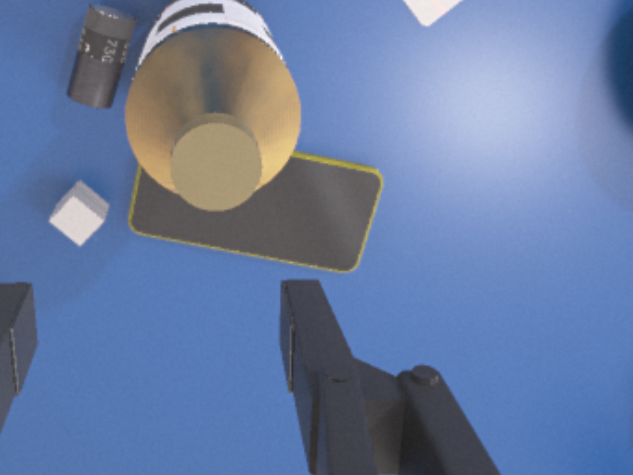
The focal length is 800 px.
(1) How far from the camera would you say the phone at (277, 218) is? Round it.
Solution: 47 cm
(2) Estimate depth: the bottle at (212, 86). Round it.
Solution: 28 cm
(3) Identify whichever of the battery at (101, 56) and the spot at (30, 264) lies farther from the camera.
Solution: The spot at (30, 264)
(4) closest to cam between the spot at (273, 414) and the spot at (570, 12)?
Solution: The spot at (570, 12)
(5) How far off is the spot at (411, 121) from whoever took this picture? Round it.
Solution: 47 cm
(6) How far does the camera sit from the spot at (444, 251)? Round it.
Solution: 50 cm
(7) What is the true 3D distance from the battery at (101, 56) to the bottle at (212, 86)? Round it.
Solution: 15 cm
